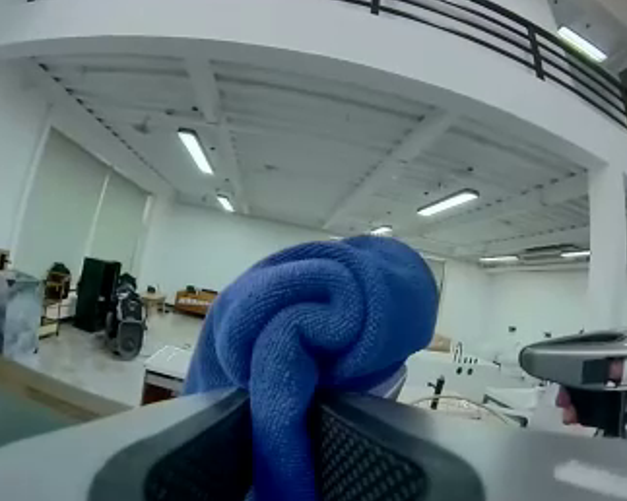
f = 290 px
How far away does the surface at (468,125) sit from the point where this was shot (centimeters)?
232.4 centimeters.

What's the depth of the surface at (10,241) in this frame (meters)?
2.118 meters.

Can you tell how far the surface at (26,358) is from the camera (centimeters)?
195.8 centimeters.

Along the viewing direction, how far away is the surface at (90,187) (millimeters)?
3537 millimeters.

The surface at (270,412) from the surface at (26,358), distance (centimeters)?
346.6 centimeters.

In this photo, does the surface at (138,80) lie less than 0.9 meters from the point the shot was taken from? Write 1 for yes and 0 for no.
0

